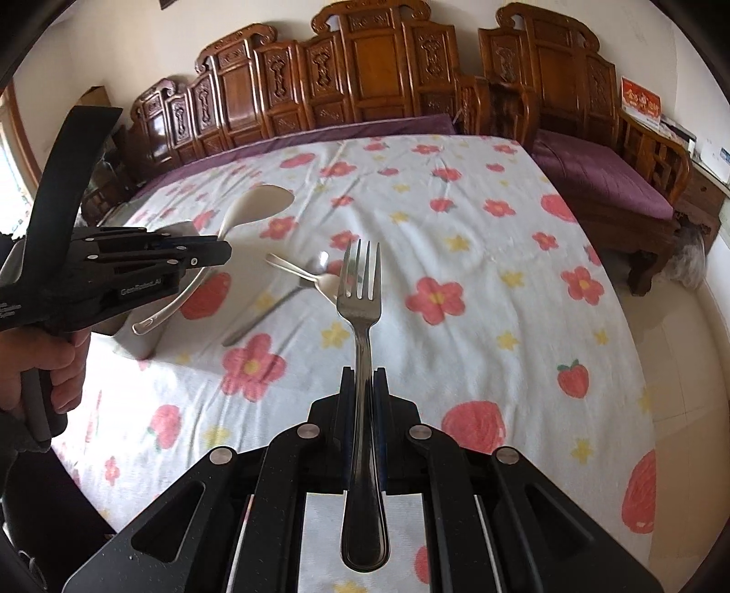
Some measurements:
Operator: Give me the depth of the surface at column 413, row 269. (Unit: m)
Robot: around 0.283 metres
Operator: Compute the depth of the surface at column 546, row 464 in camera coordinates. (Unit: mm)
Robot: around 148 millimetres
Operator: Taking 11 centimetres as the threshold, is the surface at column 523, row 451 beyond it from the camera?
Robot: yes
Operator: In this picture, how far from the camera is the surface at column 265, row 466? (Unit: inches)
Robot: around 2.5 inches
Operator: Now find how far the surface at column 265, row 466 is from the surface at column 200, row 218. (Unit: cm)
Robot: around 53.8 centimetres
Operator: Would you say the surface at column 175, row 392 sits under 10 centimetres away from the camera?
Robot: no
